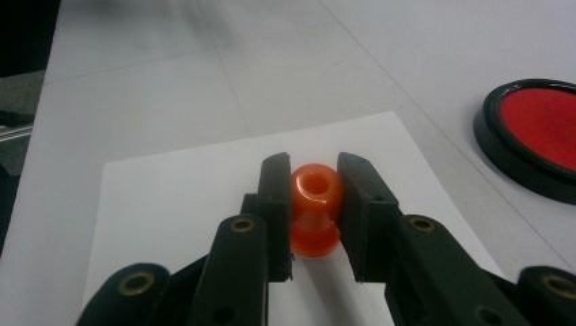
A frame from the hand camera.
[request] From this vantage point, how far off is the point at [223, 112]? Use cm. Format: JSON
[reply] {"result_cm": 16.0}
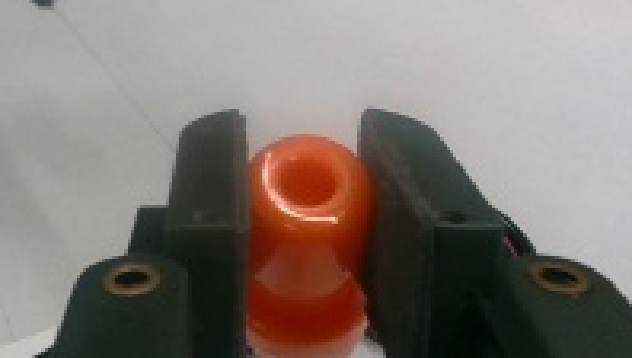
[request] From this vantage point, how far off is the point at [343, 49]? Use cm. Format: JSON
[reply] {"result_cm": 38.1}
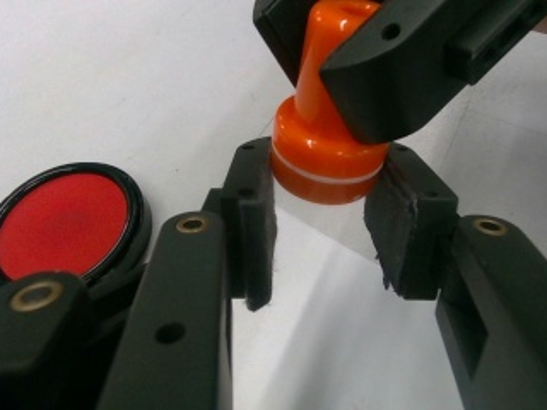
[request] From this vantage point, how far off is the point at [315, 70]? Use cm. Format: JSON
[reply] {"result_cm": 7.6}
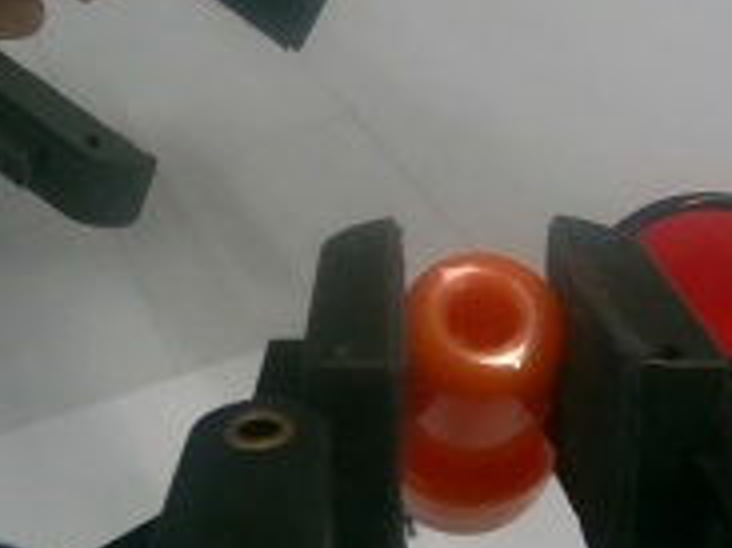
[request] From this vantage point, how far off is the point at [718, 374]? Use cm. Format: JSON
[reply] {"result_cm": 7.3}
